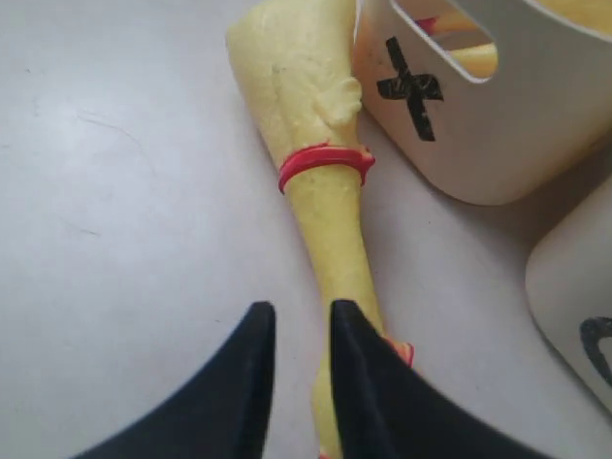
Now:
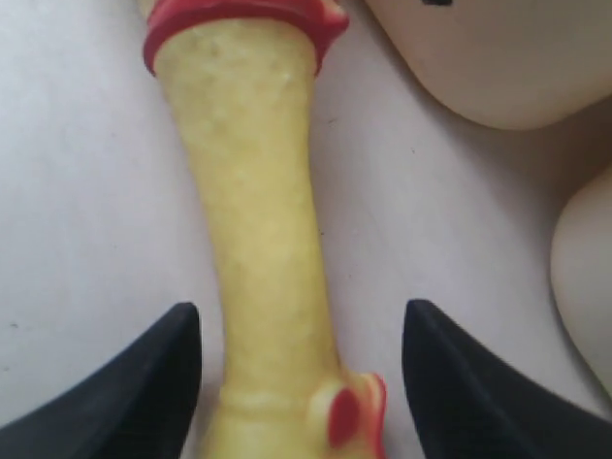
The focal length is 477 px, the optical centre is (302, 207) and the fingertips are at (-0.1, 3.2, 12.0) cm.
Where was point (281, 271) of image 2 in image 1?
[349, 278]
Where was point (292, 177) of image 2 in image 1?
[352, 234]
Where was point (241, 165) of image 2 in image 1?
[326, 230]
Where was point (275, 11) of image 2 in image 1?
[339, 161]
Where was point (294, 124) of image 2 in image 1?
[351, 209]
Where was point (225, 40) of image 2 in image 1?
[316, 175]
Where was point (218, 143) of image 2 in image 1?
[316, 221]
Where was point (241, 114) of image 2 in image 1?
[325, 207]
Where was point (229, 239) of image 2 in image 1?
[324, 266]
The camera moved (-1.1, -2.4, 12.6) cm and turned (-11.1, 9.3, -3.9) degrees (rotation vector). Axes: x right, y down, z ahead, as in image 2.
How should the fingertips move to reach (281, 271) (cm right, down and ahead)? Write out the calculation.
Same point in image 1: (349, 278)
Lens distortion: small
Corrected for the turn = (349, 278) rotated by (11.1, -9.3, 3.9) degrees = (269, 185)
Parallax in y = 185 - 271 = -86 px
Pixels from centre = 185 - 207 = -22 px
Depth = (focal length * move down - pixels from centre * move ahead) / parallax = (477 * (-2.4) - (-22) * 12.6) / (-86) = (-1144.8 - (-277.2)) / (-86) = -867.6 / (-86) = 10.1 cm
Right of the camera = (x - centre x) * depth / focal length = (281 - 302) * 10.1 / 477 = -0.4 cm
Down from the camera = (y - centre y) * depth / focal length = (271 - 207) * 10.1 / 477 = 1.4 cm
From the fingertips = (right, down, depth) - fingertips = (-0.4, 1.4, 10.1) - (-0.1, 3.2, 12.0) = (-0.3, -1.8, -1.9) cm
Would closing now pinch that exact spot? no
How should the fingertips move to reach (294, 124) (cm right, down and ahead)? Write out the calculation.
Same point in image 1: (351, 209)
Lens distortion: small
Corrected for the turn = (351, 209) rotated by (11.1, -9.3, 3.9) degrees = (276, 116)
Parallax in x = 276 - 294 = -18 px
Pixels from centre = 276 - 302 = -26 px
Depth = (focal length * move right - pixels from centre * move ahead) / parallax = (477 * (-1.1) - (-26) * 12.6) / (-18) = (-524.7 - (-327.6)) / (-18) = -197.1 / (-18) = 10.9 cm
Right of the camera = (x - centre x) * depth / focal length = (294 - 302) * 10.9 / 477 = -0.2 cm
Down from the camera = (y - centre y) * depth / focal length = (124 - 207) * 10.9 / 477 = -1.9 cm
From the fingertips = (right, down, depth) - fingertips = (-0.2, -1.9, 10.9) - (-0.1, 3.2, 12.0) = (-0.1, -5.1, -1.1) cm
Would closing now pinch that exact spot? no
